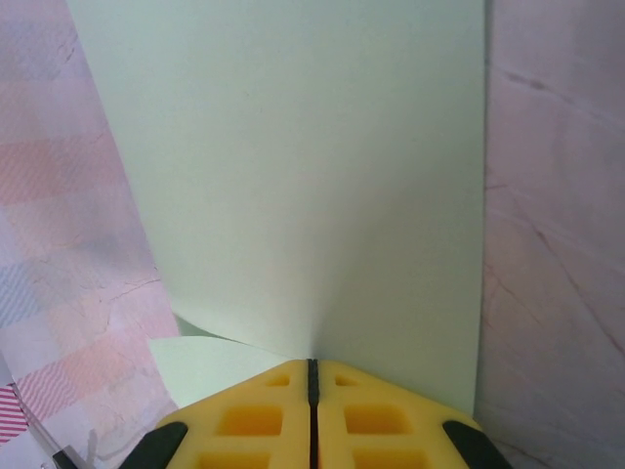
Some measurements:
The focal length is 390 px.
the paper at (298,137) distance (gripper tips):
5.7 cm
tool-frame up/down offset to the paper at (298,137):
5.7 cm up
